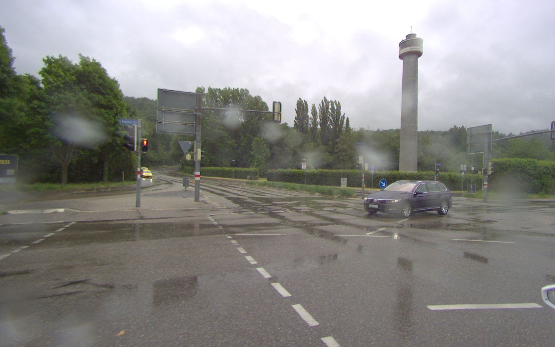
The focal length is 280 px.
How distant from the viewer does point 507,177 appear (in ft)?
109

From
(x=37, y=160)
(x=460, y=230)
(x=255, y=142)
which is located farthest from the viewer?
(x=255, y=142)

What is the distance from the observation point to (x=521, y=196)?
2661 centimetres

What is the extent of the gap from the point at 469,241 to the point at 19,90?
26.1 m

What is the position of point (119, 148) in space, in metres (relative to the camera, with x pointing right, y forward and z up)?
(-19.64, 34.93, 3.20)

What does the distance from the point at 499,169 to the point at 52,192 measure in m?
43.8

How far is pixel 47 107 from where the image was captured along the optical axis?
74.9 feet

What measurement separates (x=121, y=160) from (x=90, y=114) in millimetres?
19875

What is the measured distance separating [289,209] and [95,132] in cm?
2132

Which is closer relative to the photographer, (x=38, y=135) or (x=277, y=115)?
(x=277, y=115)

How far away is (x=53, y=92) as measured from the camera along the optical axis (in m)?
26.6

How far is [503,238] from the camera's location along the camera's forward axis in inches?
283

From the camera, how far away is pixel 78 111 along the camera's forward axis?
23.1 m

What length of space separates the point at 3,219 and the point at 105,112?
19238mm

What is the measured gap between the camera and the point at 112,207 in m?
11.7

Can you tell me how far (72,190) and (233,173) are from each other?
5148 cm

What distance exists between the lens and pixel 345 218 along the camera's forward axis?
1041 cm

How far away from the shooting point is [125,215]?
33.1 feet

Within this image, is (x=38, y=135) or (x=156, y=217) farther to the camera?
(x=38, y=135)

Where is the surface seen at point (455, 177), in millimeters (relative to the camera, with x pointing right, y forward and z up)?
(26291, 42516, -265)

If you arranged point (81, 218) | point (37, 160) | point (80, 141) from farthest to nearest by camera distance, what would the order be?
point (37, 160), point (80, 141), point (81, 218)

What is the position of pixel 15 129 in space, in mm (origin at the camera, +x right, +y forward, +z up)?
(-20736, 22346, 3432)

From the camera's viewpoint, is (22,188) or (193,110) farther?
(22,188)
